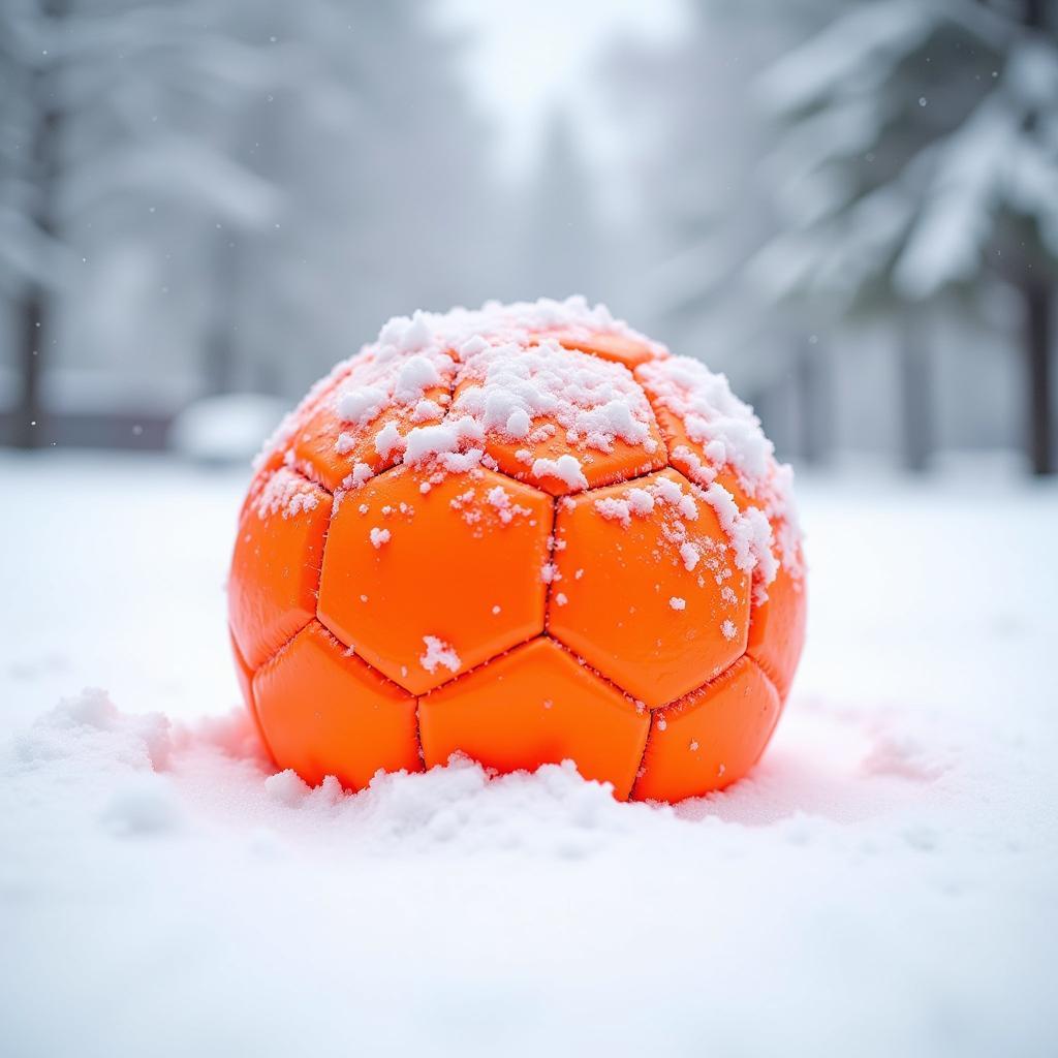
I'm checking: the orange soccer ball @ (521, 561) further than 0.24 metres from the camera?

Yes

